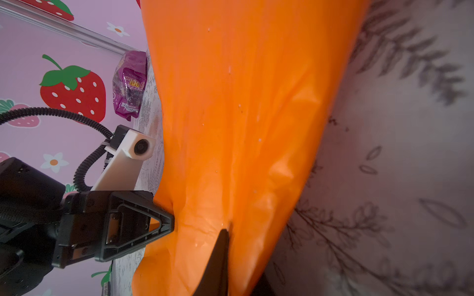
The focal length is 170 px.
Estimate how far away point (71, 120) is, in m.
0.568
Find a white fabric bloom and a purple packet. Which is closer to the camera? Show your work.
White fabric bloom: pixel (55, 161), depth ≈ 55.2 cm
Purple packet: pixel (129, 80), depth ≈ 45.7 cm
Depths: 45.7 < 55.2
Closer to the camera: purple packet
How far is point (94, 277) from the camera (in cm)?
64.1
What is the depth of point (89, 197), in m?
0.168
